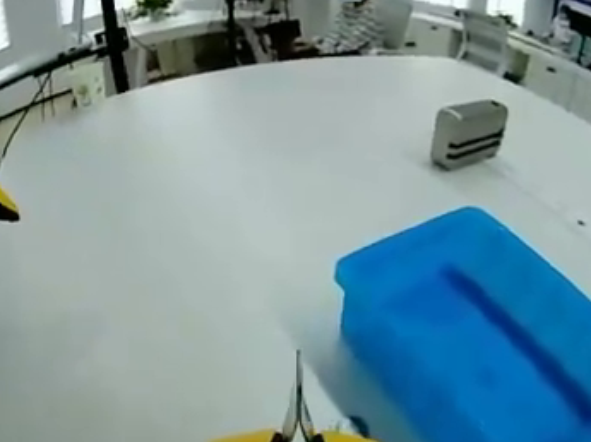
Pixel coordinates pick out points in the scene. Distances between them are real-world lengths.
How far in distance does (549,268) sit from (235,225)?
0.225 m

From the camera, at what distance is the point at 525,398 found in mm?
159

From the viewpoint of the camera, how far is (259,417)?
0.160 m

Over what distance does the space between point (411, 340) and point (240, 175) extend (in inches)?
9.78

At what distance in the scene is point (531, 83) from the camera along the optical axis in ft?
6.558

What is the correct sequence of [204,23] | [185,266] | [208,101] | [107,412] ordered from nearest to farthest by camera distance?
1. [107,412]
2. [185,266]
3. [208,101]
4. [204,23]

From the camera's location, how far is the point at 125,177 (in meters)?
0.349

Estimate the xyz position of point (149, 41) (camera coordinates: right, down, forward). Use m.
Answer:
(-0.775, -0.987, 1.679)

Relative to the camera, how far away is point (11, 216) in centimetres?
17.5

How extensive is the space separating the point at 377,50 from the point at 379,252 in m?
2.042

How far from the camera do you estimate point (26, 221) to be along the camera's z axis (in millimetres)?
290

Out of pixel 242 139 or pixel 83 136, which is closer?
pixel 242 139

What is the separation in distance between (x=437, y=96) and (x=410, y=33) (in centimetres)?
281.7

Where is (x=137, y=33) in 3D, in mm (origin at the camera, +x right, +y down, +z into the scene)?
(-871, -1077, 1706)

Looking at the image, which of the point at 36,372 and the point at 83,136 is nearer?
the point at 36,372

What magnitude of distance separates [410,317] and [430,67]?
78.5 cm

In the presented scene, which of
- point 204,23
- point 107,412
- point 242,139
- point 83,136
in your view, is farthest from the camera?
point 204,23

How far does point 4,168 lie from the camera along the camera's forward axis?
394mm

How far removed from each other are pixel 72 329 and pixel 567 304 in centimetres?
30.7

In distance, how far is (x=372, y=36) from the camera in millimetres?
1900

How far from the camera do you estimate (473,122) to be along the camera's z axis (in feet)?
1.115

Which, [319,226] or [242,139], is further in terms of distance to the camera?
[242,139]

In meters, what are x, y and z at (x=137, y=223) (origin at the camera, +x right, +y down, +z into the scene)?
(-0.132, 0.000, 0.285)
